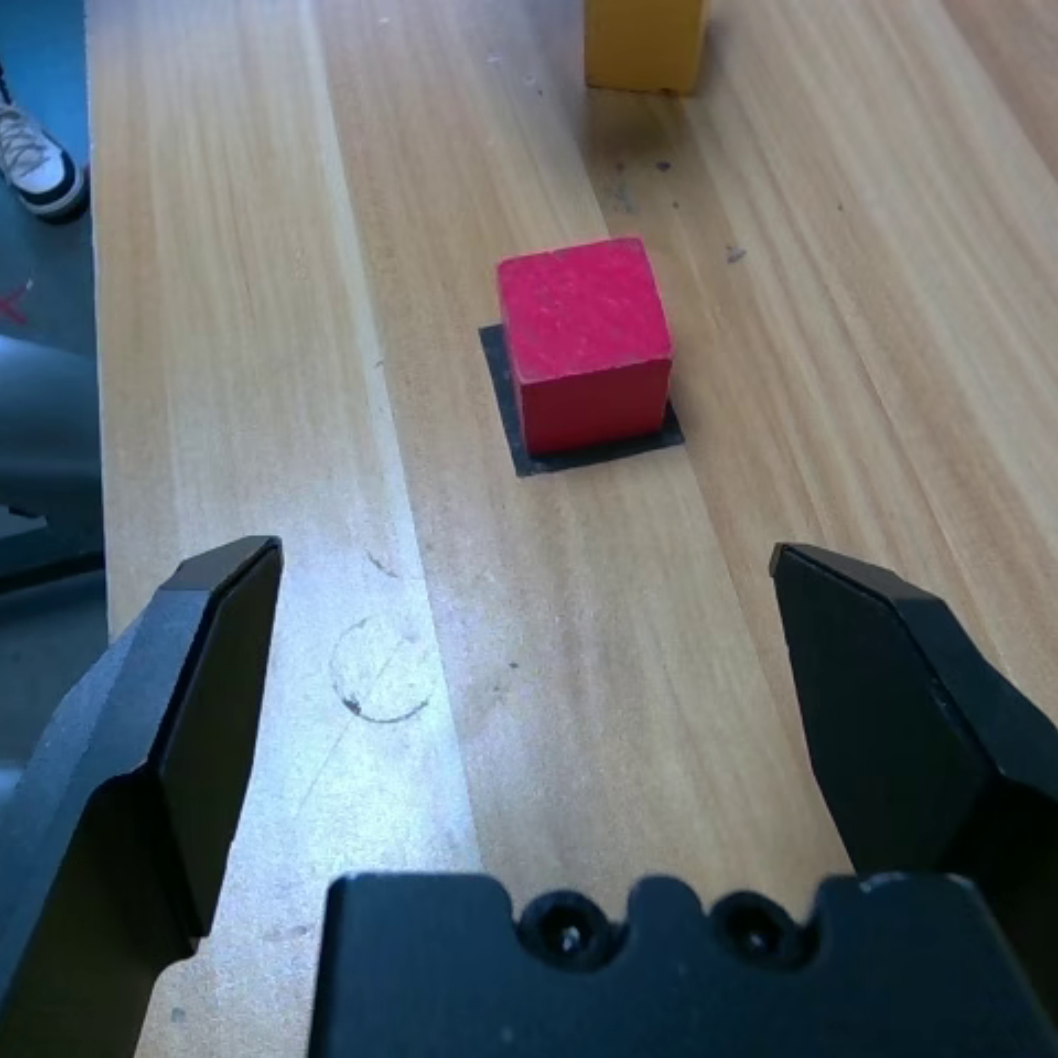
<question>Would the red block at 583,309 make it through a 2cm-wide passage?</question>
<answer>no</answer>
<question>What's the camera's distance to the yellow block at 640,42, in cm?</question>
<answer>28.5cm</answer>
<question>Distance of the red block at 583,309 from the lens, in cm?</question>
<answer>22.2cm</answer>
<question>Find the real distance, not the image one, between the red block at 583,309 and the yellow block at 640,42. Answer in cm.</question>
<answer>12.7cm</answer>
